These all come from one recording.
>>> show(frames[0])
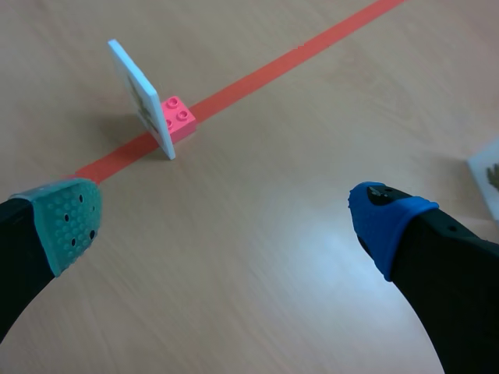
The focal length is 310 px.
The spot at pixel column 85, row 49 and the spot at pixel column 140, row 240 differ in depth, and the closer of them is the spot at pixel column 140, row 240.
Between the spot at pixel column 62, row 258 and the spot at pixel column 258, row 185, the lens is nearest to the spot at pixel column 62, row 258.
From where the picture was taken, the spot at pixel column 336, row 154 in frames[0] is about 30.0 centimetres away.
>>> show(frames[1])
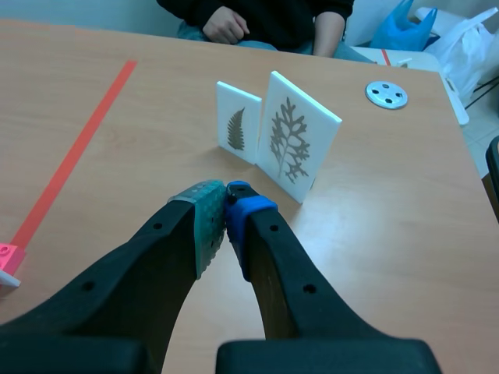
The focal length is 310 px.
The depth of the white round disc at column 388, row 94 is 55.2 centimetres.
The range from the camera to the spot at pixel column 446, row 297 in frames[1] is 35.1 centimetres.
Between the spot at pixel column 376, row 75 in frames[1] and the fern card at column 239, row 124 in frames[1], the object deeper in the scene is the spot at pixel column 376, row 75 in frames[1].
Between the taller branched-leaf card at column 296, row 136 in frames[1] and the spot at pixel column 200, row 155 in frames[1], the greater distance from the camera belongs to the spot at pixel column 200, row 155 in frames[1].
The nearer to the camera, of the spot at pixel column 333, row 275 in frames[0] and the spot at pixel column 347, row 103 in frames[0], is the spot at pixel column 333, row 275 in frames[0].
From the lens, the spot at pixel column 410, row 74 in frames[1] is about 60.1 centimetres away.
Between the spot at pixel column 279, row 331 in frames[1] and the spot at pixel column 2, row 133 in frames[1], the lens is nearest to the spot at pixel column 279, row 331 in frames[1].
